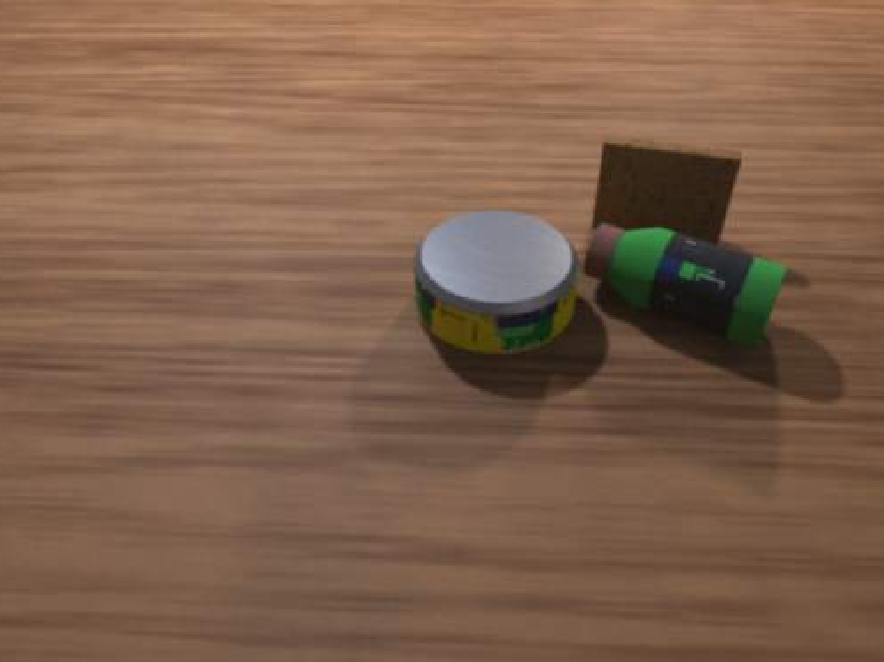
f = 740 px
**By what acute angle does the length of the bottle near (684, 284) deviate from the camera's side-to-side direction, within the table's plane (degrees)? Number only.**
32

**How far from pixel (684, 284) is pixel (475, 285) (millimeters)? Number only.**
103

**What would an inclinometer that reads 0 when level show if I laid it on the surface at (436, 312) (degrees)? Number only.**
90

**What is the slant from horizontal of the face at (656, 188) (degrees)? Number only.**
90

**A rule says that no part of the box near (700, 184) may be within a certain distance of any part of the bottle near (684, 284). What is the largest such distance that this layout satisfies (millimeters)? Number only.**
35

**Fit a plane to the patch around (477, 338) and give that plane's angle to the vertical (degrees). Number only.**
0

